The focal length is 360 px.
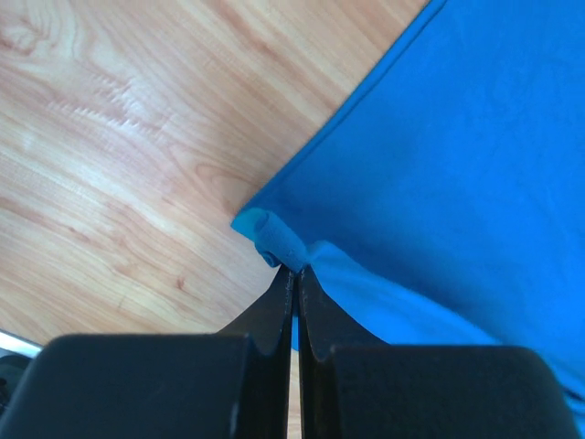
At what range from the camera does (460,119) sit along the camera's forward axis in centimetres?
26.4

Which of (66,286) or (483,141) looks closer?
(66,286)

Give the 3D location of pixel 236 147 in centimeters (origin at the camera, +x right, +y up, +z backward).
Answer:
(-4.1, 4.9, -23.3)

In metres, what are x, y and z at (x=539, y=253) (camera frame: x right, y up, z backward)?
(0.219, -0.029, -0.321)

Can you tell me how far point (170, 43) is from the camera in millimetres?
204

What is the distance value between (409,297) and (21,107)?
0.298m

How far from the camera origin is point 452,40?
244mm

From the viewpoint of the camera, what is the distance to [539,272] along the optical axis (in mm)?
328

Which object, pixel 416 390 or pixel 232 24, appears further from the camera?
pixel 232 24

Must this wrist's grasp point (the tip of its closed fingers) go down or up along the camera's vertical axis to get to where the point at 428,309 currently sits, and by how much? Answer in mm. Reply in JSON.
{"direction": "down", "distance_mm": 56}

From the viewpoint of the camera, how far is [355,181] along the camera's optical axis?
25.8 cm

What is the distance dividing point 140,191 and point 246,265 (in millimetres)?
88

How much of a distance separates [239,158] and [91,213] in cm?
10.0

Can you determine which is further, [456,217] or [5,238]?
[456,217]

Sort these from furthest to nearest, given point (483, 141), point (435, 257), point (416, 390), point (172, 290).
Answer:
point (435, 257), point (483, 141), point (172, 290), point (416, 390)

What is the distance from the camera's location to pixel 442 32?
0.790 feet

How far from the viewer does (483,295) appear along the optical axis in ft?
1.057

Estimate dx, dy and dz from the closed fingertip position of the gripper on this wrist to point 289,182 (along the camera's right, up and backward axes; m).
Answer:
(-0.005, 0.048, -0.100)

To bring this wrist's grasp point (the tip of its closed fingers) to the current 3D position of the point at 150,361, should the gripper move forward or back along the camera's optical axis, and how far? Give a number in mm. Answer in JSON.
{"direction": "back", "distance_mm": 117}

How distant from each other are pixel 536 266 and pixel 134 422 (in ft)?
1.236

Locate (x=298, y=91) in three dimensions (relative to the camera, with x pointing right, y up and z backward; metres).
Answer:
(0.000, 0.084, -0.231)

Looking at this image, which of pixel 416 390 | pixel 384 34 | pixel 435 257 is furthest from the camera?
pixel 435 257

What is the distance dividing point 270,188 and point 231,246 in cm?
5.0

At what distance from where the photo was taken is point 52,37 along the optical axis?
0.625 ft

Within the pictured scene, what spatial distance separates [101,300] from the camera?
0.244m

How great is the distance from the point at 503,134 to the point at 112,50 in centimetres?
27.8

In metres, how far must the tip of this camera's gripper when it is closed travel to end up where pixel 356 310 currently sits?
0.154
